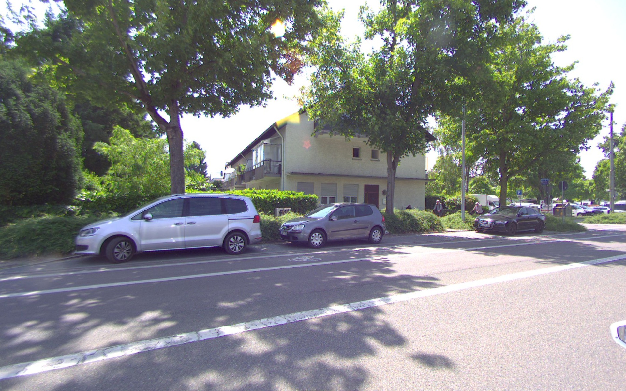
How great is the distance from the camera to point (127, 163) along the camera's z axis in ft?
42.2

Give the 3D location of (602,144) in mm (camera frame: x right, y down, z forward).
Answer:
(28899, -5180, 32303)

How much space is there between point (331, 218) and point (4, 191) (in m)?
11.8

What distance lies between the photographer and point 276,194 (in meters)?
17.2

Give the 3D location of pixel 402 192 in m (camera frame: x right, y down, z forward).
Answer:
(7.06, -0.40, 25.95)

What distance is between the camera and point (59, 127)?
13694mm

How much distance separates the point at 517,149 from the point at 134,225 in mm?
21268

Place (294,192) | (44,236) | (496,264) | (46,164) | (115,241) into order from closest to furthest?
(496,264), (115,241), (44,236), (46,164), (294,192)

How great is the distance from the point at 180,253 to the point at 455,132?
18.9 m

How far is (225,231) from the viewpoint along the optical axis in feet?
30.8

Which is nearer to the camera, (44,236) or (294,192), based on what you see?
(44,236)

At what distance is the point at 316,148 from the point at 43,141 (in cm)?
1512

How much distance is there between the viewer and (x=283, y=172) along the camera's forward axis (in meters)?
22.2

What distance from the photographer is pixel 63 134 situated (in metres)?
12.6

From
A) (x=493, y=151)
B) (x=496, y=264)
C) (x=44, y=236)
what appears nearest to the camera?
(x=496, y=264)

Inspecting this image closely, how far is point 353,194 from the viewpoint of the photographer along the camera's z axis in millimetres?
24372

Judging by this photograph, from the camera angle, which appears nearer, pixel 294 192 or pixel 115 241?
pixel 115 241

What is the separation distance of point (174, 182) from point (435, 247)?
9.24m

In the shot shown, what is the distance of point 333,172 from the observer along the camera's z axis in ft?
73.3

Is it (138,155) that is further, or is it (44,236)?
(138,155)

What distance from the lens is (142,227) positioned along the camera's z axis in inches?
320

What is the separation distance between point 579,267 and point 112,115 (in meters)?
29.9

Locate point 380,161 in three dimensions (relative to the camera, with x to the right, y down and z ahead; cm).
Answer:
(512, -270, 2510)
